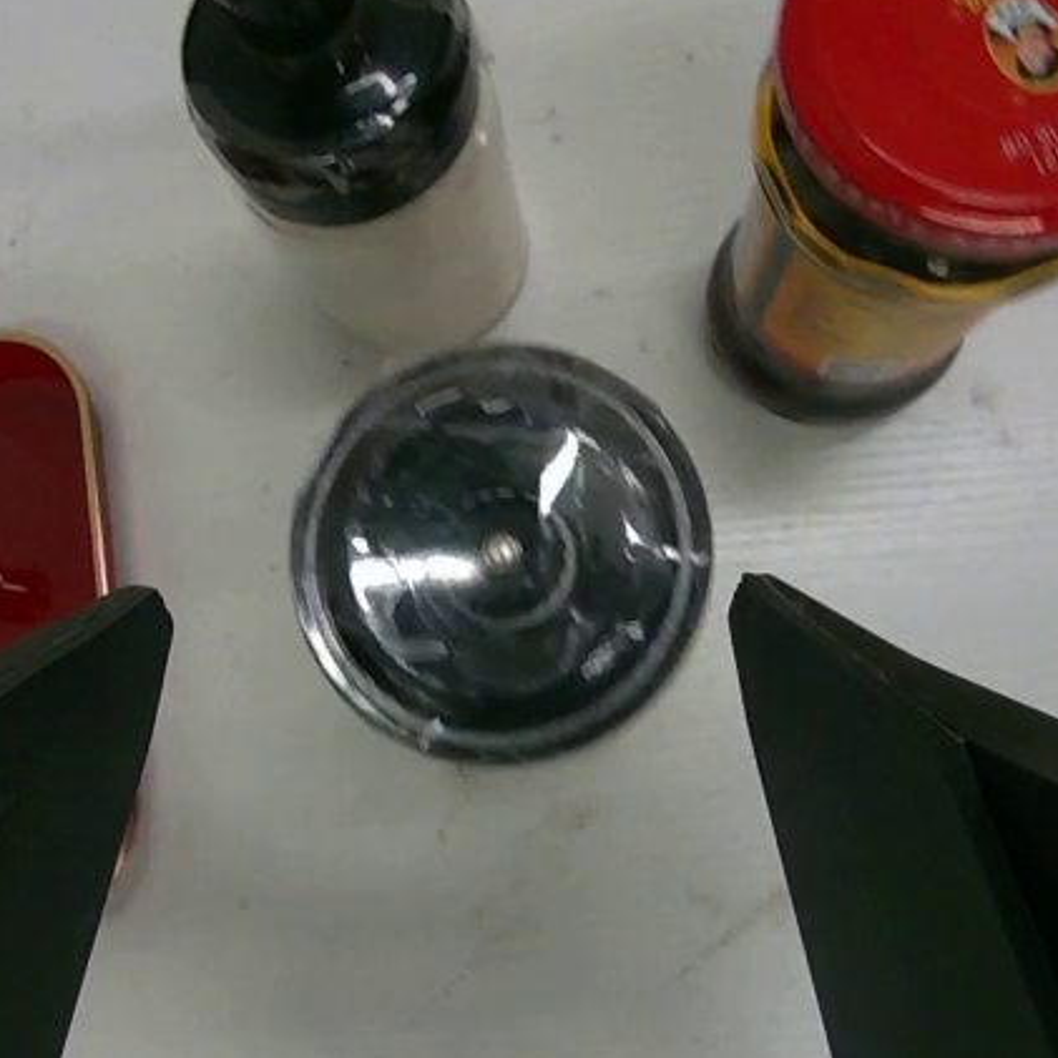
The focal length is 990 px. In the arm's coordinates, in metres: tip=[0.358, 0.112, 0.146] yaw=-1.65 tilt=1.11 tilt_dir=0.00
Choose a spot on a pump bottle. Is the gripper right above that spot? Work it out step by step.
Pump bottle: at (340, 94)
Where the gripper would land: (446, 604)
Offset right in the picture ≈ -0.021 m
Offset up in the picture ≈ 0.095 m
Picture right, in the arm's axes = (cos(yaw), sin(yaw)) = (cos(-1.65), sin(-1.65)) = (-0.079, -0.997)
Picture up, in the arm's axes = (-sin(yaw), cos(yaw)) = (0.997, -0.079)
Move = offset right × picture right + offset up × picture up = -0.021 × (-0.079, -0.997) + 0.095 × (0.997, -0.079) = (0.096, 0.013) m
New position = tip + move = (0.358, 0.112) + (0.096, 0.013) = (0.454, 0.125) m
Length of the move = √(0.096² + 0.013²) = 0.097 m
Lined up (within 0.02 m)? 0.097 ≥ 0.02, so no
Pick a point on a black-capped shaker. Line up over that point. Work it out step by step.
Black-capped shaker: at (498, 518)
Where the gripper would land: (446, 604)
Offset right in the picture ≈ 0.008 m
Offset up in the picture ≈ 0.013 m
Picture right, in the arm's axes = (cos(yaw), sin(yaw)) = (cos(-1.65), sin(-1.65)) = (-0.079, -0.997)
Picture up, in the arm's axes = (-sin(yaw), cos(yaw)) = (0.997, -0.079)
Move = offset right × picture right + offset up × picture up = 0.008 × (-0.079, -0.997) + 0.013 × (0.997, -0.079) = (0.012, -0.009) m
New position = tip + move = (0.358, 0.112) + (0.012, -0.009) = (0.370, 0.103) m
Length of the move = √(0.012² + (-0.009)²) = 0.015 m
Already lined up (within 0.02 m)? 0.015 < 0.02, so yes
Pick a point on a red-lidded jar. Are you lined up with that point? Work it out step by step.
Red-lidded jar: at (976, 94)
Where the gripper would land: (446, 604)
Offset right in the picture ≈ 0.082 m
Offset up in the picture ≈ 0.073 m
Picture right, in the arm's axes = (cos(yaw), sin(yaw)) = (cos(-1.65), sin(-1.65)) = (-0.079, -0.997)
Picture up, in the arm's axes = (-sin(yaw), cos(yaw)) = (0.997, -0.079)
Move = offset right × picture right + offset up × picture up = 0.082 × (-0.079, -0.997) + 0.073 × (0.997, -0.079) = (0.066, -0.088) m
New position = tip + move = (0.358, 0.112) + (0.066, -0.088) = (0.424, 0.024) m
Length of the move = √(0.066² + (-0.088)²) = 0.110 m
Lined up (within 0.02 m)? 0.110 ≥ 0.02, so no
